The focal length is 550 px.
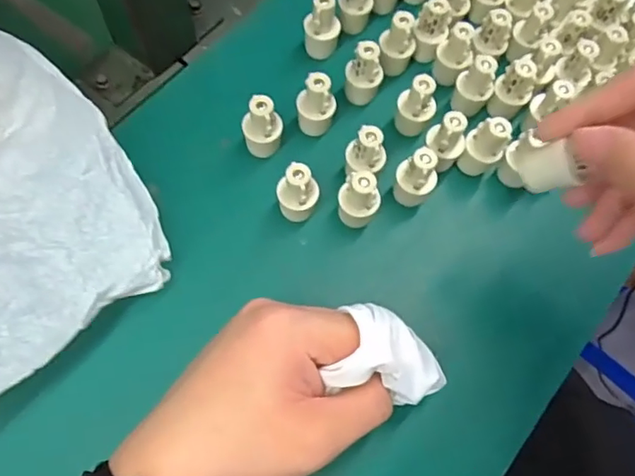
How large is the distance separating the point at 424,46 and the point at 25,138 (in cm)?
25.4

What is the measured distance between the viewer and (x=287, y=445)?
8.87 inches

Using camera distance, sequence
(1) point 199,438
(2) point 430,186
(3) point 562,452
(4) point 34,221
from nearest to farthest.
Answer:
(1) point 199,438, (4) point 34,221, (2) point 430,186, (3) point 562,452

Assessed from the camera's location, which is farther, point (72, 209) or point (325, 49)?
point (325, 49)

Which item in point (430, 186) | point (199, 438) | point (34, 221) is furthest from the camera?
point (430, 186)

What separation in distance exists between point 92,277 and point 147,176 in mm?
80

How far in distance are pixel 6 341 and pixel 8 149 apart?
102 mm

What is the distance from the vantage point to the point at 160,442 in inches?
9.08

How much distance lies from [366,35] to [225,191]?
158 mm

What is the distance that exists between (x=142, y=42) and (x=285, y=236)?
0.159m

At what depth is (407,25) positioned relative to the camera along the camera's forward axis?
1.136 feet

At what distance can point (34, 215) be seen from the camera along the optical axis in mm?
284

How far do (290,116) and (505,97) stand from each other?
5.50 inches

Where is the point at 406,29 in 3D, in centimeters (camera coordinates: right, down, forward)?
(5.6, -13.2, 34.5)

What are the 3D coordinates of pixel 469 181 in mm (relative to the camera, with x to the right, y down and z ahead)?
(97, -36, 351)

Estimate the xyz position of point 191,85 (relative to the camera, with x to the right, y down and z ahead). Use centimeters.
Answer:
(-8.4, -10.2, 36.6)

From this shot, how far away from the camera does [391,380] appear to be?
0.249 metres

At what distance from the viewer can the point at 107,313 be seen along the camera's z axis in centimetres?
29.5

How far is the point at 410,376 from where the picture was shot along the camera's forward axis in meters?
0.250

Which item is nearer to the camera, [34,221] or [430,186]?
[34,221]

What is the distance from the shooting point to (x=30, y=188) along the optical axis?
0.933 ft

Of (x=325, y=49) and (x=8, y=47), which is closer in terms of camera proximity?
(x=8, y=47)

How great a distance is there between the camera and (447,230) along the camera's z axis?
0.341 meters
